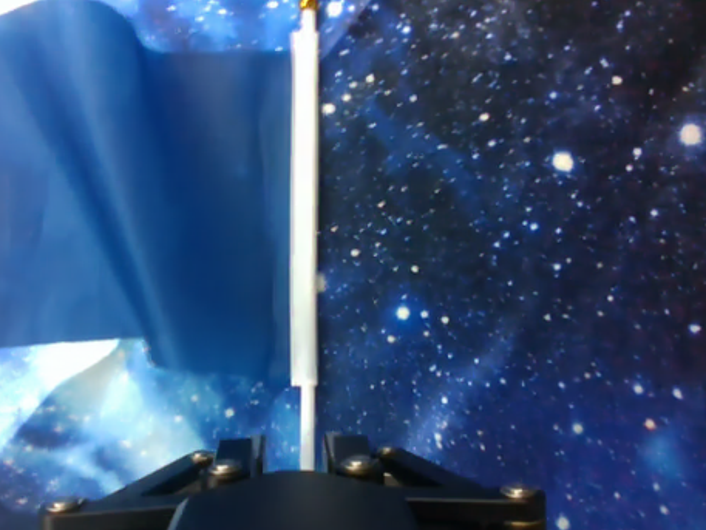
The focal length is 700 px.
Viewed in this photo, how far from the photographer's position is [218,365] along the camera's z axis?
27.0 cm

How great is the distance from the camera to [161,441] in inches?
10.91

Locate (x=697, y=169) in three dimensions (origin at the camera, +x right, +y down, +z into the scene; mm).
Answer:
(140, -39, 295)

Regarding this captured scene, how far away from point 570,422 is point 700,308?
0.070m

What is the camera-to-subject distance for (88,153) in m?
0.263

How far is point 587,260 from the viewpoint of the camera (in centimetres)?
29.1

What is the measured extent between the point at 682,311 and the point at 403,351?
0.112 m

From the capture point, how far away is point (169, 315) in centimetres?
25.6

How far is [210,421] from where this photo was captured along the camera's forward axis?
280 millimetres

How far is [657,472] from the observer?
28.7 cm

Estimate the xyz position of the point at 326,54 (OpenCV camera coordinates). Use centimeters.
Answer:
(-1.1, -8.8, 29.1)

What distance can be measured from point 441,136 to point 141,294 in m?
0.137

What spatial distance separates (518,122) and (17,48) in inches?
8.12

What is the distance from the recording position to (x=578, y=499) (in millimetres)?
285

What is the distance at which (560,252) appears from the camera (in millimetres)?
291

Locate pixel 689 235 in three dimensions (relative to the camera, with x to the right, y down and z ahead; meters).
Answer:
(0.136, -0.012, 0.294)

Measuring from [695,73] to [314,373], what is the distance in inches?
7.83

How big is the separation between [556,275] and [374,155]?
0.089 meters
